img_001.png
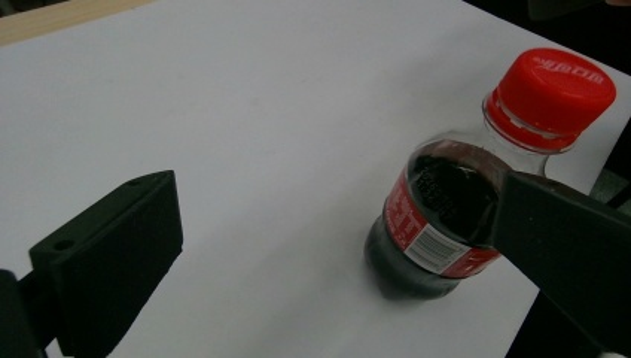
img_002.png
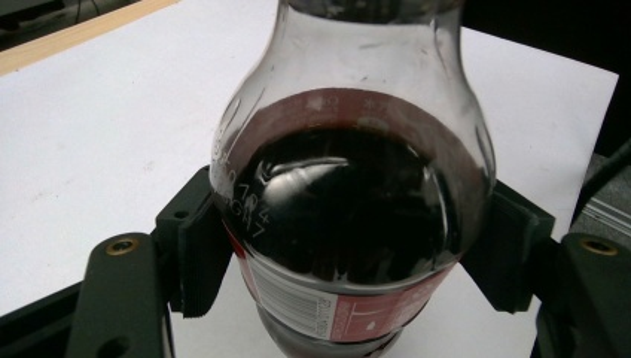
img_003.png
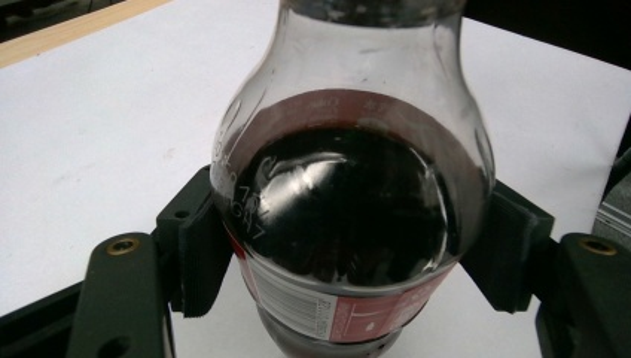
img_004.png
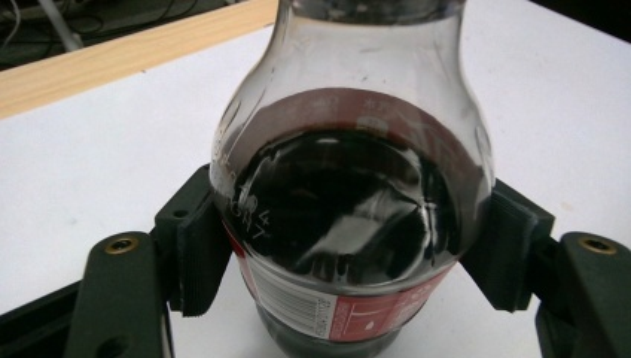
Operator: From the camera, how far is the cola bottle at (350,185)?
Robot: Approximately 63 mm
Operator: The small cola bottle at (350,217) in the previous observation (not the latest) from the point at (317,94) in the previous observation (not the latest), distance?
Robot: Approximately 25 mm
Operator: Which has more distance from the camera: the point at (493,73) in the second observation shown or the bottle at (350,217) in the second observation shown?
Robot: The point at (493,73) in the second observation shown
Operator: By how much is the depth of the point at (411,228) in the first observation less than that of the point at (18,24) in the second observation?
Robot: 1290 mm
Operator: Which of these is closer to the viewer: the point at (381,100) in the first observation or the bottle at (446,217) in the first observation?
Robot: The bottle at (446,217) in the first observation
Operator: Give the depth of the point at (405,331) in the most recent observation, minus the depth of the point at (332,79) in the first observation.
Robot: -194 mm
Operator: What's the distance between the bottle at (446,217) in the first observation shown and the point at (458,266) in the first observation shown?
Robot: Approximately 31 mm
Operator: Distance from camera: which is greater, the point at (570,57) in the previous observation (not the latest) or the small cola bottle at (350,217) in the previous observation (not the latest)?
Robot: The point at (570,57) in the previous observation (not the latest)
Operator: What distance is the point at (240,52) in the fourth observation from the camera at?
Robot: Approximately 270 mm
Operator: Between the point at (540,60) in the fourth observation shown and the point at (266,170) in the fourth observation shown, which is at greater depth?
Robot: The point at (540,60) in the fourth observation shown
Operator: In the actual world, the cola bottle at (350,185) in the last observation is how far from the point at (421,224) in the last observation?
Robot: Approximately 16 mm
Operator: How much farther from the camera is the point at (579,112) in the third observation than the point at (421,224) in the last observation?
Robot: 235 mm
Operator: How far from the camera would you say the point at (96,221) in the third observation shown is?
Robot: Approximately 215 mm
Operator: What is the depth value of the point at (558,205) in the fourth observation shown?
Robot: Approximately 194 mm
